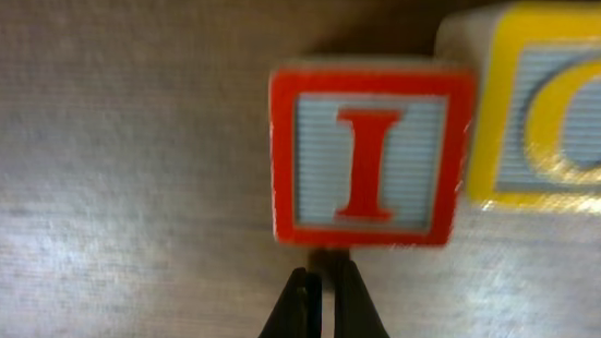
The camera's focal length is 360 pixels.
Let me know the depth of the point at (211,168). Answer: 9.4 centimeters
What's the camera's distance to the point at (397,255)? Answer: 9.7 centimeters
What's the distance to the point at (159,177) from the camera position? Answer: 9.6 centimeters
